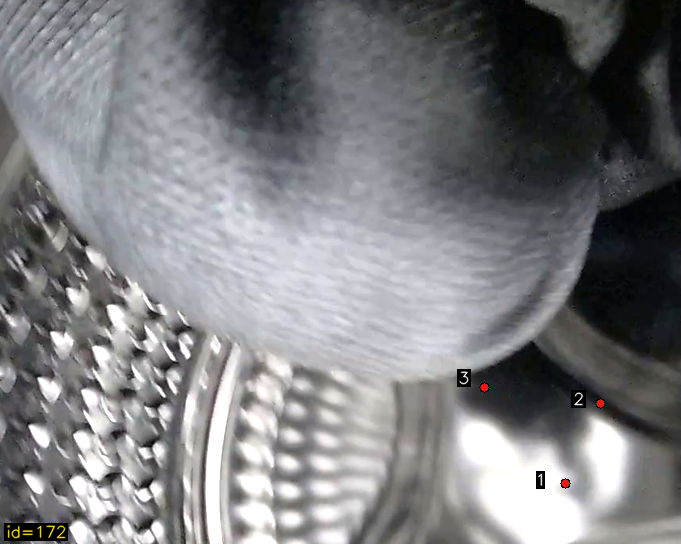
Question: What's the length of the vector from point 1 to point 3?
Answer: Approximately 5.5 centimeters.

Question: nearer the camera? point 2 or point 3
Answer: Point 2.

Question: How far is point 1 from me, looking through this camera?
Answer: Approximately 13.5 centimeters.

